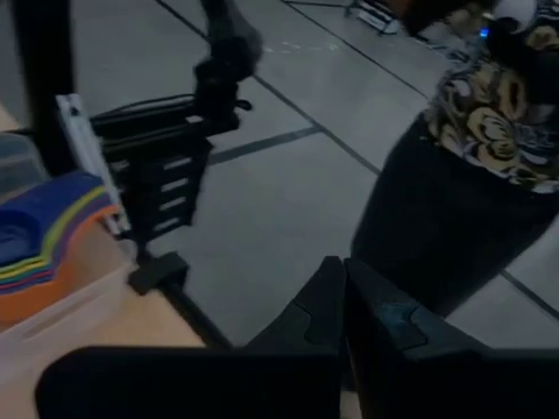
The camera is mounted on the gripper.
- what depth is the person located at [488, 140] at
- Depth: 0.59 metres.
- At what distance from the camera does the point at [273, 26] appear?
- Its depth is about 3.65 metres.
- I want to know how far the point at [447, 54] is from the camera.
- It's about 5.04 metres away.
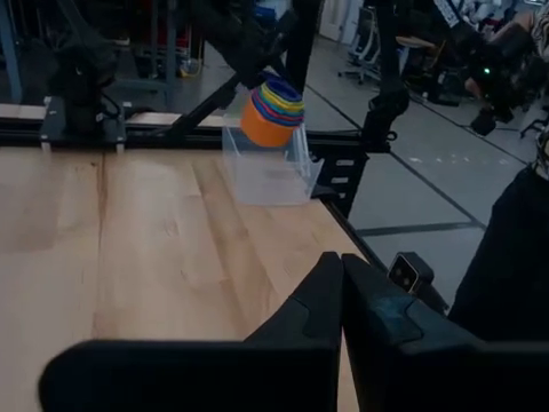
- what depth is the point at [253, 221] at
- Depth: 0.55 metres.
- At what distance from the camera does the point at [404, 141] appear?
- Its depth is about 3.65 metres.
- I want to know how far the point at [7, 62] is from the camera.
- It's about 3.09 metres away.
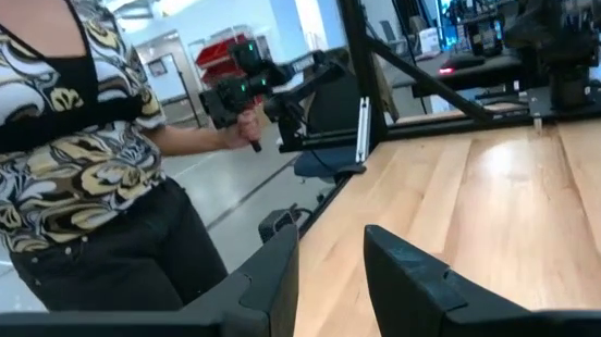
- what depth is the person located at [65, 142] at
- Depth: 0.56 metres.
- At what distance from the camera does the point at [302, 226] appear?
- Its depth is about 0.52 metres.
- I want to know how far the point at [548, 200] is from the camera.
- It's about 0.42 metres away.
